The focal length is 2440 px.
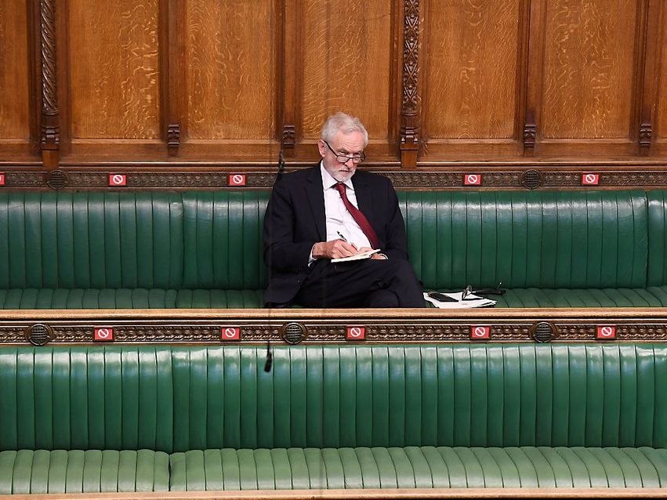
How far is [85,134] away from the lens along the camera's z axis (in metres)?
13.7

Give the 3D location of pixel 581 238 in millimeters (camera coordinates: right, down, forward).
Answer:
(1375, -63, 13510)

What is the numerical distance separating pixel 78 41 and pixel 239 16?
2.99 ft

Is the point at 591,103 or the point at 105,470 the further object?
the point at 591,103

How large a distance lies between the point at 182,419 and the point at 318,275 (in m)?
2.11

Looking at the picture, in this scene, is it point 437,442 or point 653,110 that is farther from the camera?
point 653,110

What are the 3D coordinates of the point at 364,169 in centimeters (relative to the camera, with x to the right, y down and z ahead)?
(18, -45, 1378)

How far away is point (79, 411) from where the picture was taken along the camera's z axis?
9.94 m

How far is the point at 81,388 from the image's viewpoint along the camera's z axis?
32.7 ft

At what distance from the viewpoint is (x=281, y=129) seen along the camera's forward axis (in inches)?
547

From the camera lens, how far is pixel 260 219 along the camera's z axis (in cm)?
1320

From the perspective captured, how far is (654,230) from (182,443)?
4373mm

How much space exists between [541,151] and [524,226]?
892 mm

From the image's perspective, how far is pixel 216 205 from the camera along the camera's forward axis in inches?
521

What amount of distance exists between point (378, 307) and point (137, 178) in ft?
8.57

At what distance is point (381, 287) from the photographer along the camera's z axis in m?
11.8

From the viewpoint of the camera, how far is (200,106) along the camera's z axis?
13.9 meters

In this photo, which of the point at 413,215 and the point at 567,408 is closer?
the point at 567,408

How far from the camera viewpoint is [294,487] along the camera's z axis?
9204 millimetres

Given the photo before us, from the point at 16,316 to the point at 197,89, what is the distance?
13.1ft

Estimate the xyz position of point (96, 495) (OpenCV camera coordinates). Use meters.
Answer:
(-0.80, 0.83, 8.21)
